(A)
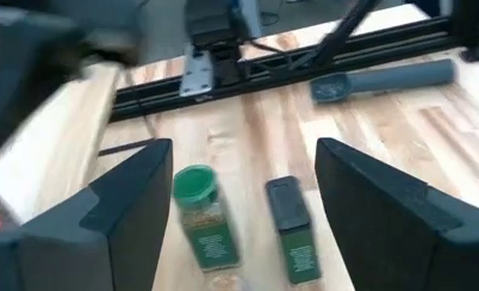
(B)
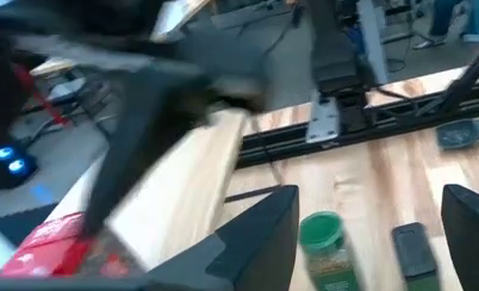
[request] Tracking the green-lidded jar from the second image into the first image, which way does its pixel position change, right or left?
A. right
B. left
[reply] B
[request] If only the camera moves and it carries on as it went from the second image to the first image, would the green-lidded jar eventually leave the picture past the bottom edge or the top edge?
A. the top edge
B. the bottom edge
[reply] A
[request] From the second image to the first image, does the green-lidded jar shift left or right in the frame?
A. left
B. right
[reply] A
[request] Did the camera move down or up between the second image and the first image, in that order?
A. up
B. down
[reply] B
